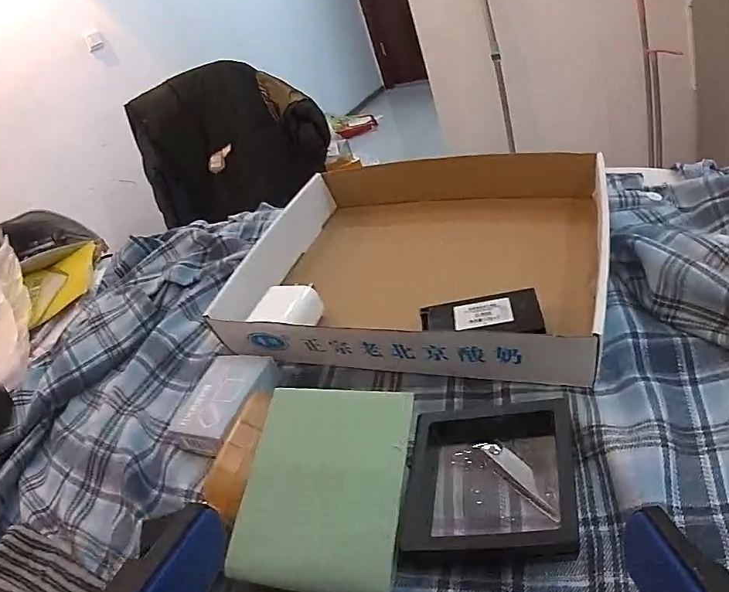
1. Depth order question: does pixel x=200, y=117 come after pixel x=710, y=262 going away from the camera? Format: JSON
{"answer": true}
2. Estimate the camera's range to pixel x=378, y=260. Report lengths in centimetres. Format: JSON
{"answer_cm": 35.6}
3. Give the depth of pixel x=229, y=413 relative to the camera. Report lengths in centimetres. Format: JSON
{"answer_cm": 25.4}
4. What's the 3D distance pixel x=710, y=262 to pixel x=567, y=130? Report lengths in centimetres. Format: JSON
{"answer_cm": 148.6}
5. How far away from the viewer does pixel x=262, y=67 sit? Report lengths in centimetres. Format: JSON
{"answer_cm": 274.7}
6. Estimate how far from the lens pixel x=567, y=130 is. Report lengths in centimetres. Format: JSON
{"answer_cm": 151.5}
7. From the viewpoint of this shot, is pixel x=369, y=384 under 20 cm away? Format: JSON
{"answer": false}
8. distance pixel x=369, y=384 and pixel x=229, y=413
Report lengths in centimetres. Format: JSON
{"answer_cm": 8.1}
